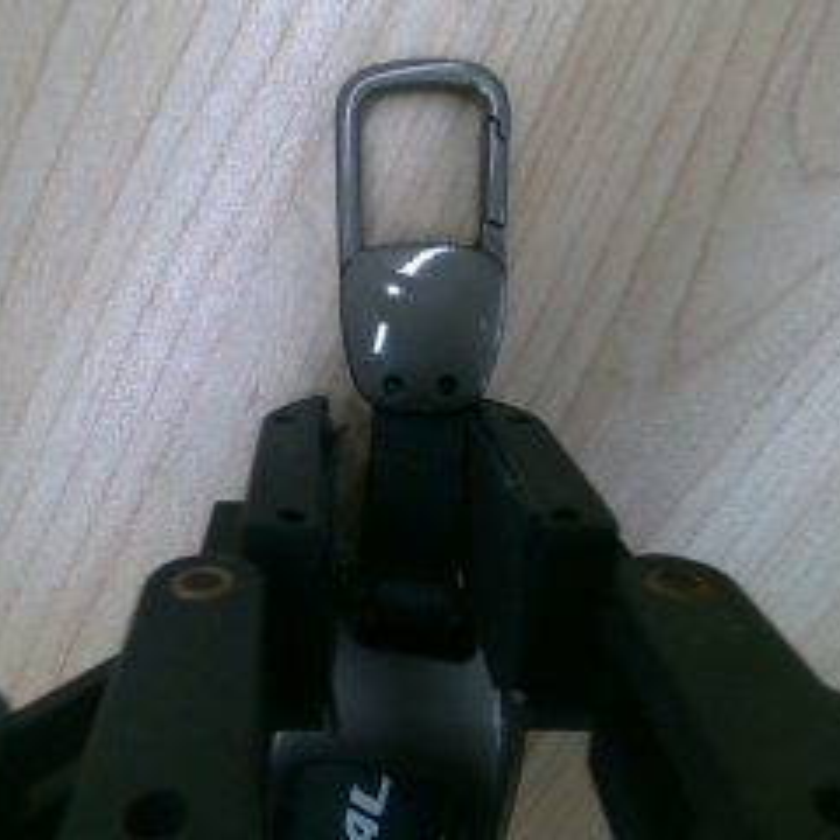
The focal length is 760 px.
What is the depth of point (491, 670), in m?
0.084
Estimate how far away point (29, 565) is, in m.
0.120
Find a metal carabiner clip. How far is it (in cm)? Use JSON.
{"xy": [418, 288], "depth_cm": 8.3}
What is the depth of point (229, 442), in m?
0.112
